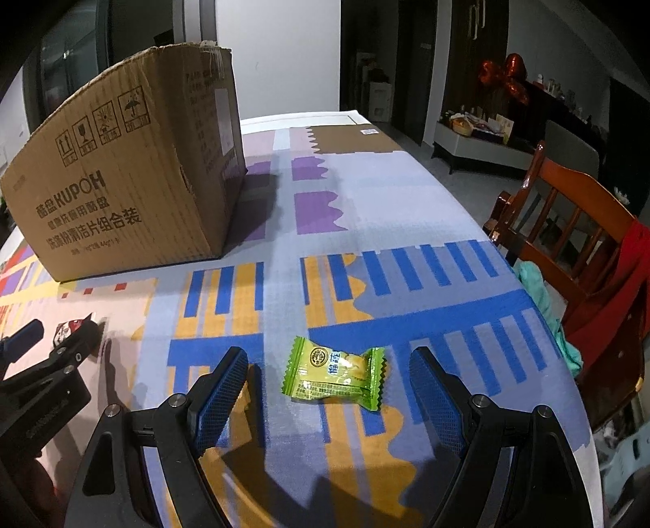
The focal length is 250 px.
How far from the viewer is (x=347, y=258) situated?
0.172 meters

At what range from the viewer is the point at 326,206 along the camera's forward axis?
8.39 inches

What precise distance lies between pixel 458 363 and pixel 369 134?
37.5 cm

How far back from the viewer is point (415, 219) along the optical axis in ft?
0.660

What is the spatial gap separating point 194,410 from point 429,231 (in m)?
0.196

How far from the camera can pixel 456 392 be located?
0.242 ft

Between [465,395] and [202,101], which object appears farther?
[202,101]

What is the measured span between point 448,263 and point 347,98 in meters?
3.610

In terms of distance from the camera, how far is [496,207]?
0.360 metres

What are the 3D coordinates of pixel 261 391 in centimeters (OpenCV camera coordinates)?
(-3.4, 5.6, 11.3)

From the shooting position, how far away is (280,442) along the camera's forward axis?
97 millimetres

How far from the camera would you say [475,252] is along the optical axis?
0.577ft

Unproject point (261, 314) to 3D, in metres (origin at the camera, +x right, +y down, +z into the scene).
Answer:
(-0.040, 0.020, 0.143)

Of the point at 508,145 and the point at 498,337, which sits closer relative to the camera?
the point at 498,337

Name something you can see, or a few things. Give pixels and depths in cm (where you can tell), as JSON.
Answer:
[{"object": "green-wrapped candy", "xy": [335, 374], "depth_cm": 10.8}, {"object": "table", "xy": [366, 171], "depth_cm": 26.0}, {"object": "wooden chair", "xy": [569, 228]}]

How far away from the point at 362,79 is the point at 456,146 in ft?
6.319

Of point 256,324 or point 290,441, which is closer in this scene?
point 290,441

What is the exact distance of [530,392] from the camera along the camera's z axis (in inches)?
3.97
